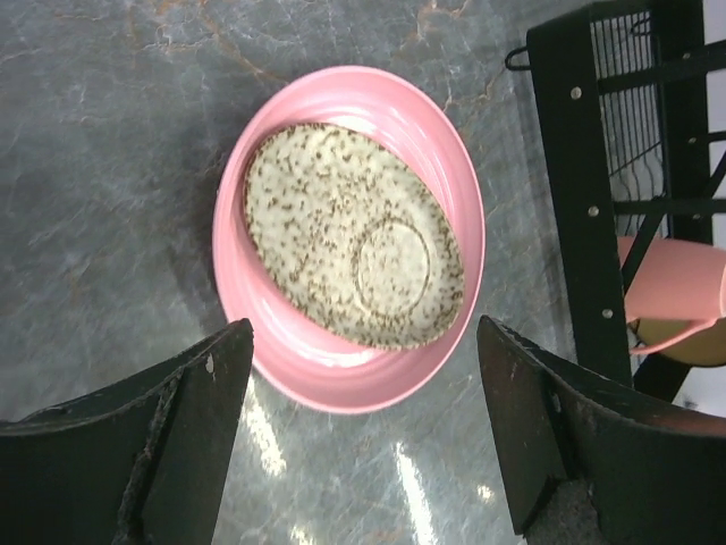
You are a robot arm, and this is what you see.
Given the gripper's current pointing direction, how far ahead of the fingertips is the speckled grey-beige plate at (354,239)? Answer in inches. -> 4.4in
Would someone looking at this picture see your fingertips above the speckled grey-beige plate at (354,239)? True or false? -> false
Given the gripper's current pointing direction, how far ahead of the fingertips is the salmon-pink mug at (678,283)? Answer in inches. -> 6.4in
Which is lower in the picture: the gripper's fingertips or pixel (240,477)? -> pixel (240,477)
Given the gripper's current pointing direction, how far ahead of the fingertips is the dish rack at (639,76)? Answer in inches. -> 8.8in
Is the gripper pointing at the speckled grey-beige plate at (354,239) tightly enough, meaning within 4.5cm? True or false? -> false
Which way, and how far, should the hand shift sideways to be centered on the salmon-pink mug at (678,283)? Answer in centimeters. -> 27.8cm to the right
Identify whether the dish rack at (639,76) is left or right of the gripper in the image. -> right
